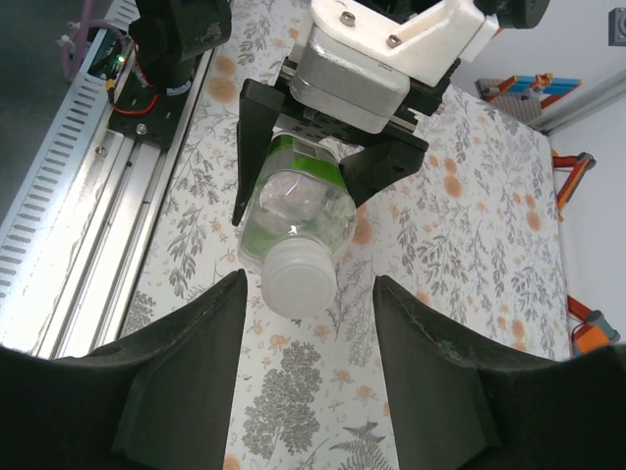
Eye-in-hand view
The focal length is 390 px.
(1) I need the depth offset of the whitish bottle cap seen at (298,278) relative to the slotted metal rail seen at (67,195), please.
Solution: roughly -24.2 cm
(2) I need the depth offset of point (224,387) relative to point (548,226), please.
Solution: roughly -63.5 cm
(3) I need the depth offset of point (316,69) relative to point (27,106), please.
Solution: roughly -26.8 cm
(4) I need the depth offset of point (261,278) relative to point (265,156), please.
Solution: roughly -6.9 cm
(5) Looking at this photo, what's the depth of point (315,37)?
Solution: roughly 13.8 cm
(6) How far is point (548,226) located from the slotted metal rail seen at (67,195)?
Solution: roughly 80.0 cm
